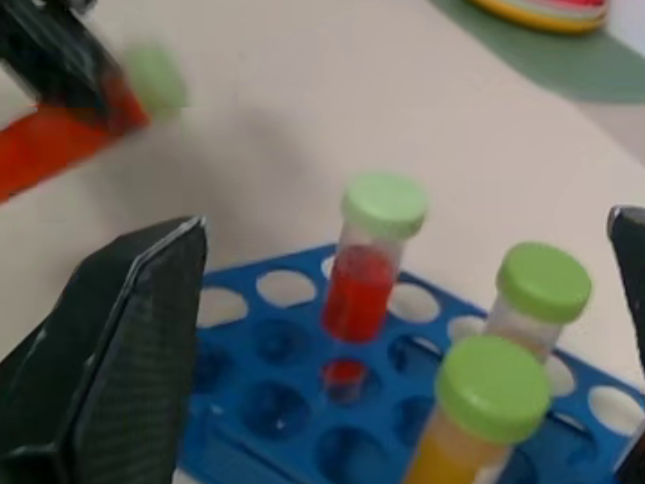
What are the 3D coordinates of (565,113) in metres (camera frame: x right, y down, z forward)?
(0.223, -0.118, 0.639)

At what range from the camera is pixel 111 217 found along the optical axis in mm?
409

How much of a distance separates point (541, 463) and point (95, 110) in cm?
22.0

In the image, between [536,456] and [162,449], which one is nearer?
[162,449]

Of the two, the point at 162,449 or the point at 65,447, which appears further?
the point at 162,449

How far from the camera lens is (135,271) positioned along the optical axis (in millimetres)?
77

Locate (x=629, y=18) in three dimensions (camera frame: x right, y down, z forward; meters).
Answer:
(0.355, -0.257, 0.791)

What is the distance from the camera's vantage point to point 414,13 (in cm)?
78.1

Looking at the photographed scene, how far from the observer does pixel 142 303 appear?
75mm

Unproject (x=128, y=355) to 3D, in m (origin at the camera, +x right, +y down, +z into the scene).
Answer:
(-0.019, 0.011, 0.070)

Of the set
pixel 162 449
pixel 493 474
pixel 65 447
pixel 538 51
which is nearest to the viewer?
pixel 65 447

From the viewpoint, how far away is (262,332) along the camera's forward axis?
31.4cm

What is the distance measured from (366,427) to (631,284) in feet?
0.648

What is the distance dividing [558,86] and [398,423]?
0.496 meters

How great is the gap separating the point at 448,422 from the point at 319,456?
7.1 cm

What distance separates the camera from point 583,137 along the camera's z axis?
23.90 inches

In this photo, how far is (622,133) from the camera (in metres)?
0.628

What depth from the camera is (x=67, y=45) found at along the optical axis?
0.264 meters

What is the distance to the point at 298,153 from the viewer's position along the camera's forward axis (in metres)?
0.503

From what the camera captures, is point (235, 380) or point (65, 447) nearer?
point (65, 447)

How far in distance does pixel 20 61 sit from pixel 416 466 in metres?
0.209

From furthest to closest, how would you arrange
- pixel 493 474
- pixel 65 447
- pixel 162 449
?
1. pixel 493 474
2. pixel 162 449
3. pixel 65 447

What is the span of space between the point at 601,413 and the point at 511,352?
13.9cm
